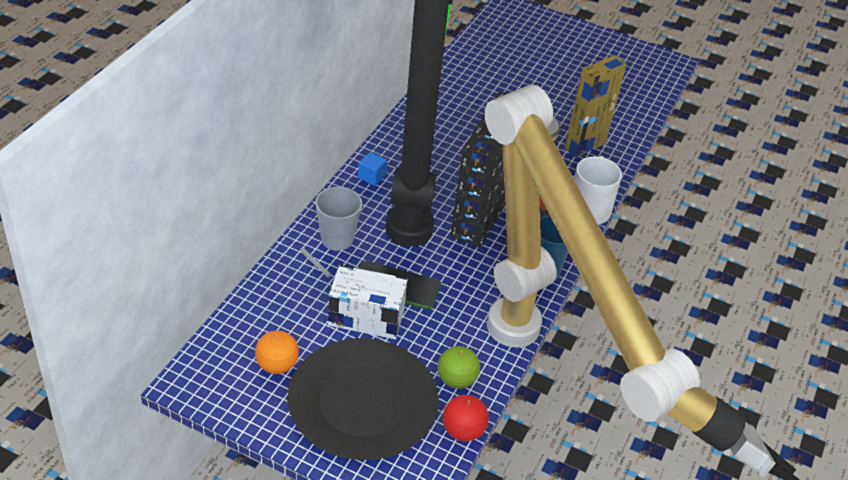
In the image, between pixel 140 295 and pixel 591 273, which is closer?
pixel 591 273

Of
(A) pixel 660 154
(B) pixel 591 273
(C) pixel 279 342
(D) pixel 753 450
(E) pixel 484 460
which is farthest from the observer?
(A) pixel 660 154

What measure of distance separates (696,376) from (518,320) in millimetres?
456

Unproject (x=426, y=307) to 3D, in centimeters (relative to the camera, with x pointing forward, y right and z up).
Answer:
(187.6, 0.4, -11.5)

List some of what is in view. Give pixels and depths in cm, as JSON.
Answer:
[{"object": "mug", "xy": [600, 177], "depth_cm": 208.8}, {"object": "box", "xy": [367, 301], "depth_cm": 177.8}]

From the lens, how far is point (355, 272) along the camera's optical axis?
1.82 meters

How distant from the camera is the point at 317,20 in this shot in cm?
219.9

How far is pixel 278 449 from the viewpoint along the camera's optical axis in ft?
5.44

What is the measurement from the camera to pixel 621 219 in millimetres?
3221

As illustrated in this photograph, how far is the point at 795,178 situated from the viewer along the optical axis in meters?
3.42

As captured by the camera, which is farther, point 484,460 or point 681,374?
point 484,460

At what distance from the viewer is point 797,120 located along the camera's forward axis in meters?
3.64

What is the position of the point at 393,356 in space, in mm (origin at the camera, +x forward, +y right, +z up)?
(1787, -50, -190)

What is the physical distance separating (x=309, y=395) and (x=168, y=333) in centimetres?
51.2

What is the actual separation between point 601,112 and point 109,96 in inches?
38.13

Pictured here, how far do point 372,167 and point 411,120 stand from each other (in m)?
0.30

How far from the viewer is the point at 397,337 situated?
1.83 m

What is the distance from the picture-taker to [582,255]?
1488mm
